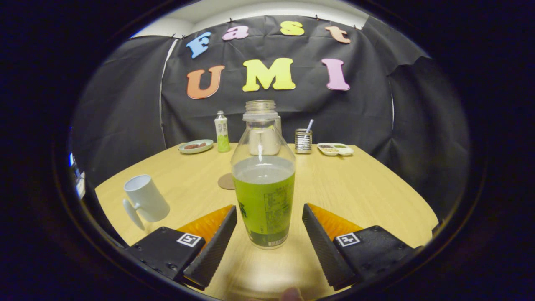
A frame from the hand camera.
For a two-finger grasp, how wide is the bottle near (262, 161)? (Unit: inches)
about 2.1 inches

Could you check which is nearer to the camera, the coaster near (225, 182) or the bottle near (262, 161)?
the bottle

